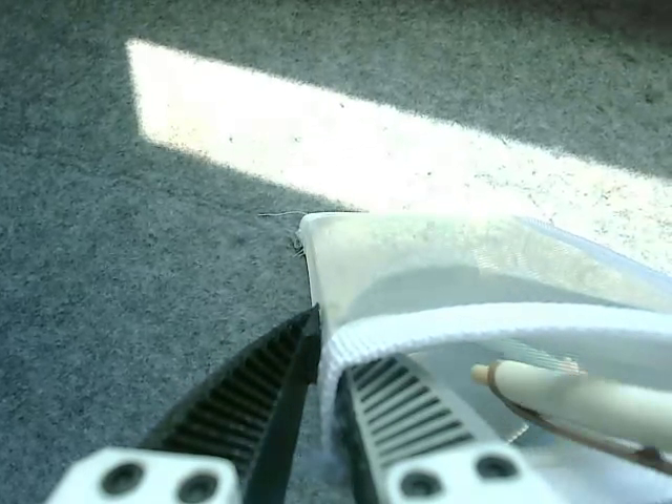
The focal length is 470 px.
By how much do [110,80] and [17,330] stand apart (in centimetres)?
16.7

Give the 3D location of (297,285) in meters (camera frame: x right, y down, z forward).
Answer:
(-0.023, 0.019, 0.284)

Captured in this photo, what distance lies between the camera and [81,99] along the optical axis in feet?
1.019

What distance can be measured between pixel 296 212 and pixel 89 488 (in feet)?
0.761

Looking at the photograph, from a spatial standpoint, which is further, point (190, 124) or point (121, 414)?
point (190, 124)

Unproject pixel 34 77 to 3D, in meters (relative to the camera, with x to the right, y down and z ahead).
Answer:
(-0.200, -0.116, 0.313)

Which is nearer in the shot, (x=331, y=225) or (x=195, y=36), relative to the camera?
(x=331, y=225)

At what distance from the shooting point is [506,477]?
2.96 inches

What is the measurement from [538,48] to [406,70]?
0.290ft

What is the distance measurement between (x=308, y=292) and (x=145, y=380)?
10.5cm

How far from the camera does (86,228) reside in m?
0.291

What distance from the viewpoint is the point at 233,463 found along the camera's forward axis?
0.271 feet

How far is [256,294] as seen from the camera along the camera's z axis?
0.283 meters

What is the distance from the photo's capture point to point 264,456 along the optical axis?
88 millimetres

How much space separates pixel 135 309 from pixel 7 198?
4.26 inches

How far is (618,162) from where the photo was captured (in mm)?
297

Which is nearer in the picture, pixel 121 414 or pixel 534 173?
pixel 121 414

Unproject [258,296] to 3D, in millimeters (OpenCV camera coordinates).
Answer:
(-46, 26, 283)

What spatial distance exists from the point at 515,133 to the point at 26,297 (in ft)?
1.028

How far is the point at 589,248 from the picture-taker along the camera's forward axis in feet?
0.930

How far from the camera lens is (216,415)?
94 millimetres
